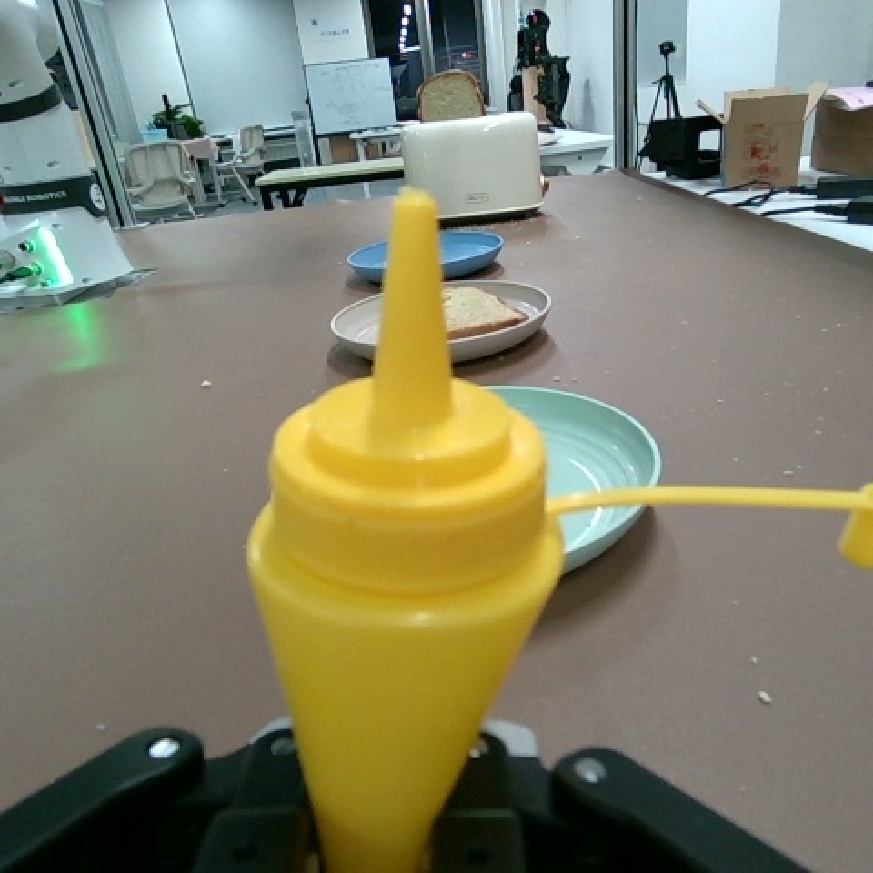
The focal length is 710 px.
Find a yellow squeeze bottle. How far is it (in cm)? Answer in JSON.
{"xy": [406, 544], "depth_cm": 7.3}
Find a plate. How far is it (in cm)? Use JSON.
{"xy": [601, 450], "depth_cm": 39.3}
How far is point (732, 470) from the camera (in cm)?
38.5
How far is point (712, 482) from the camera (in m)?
0.375
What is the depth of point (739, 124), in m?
1.261
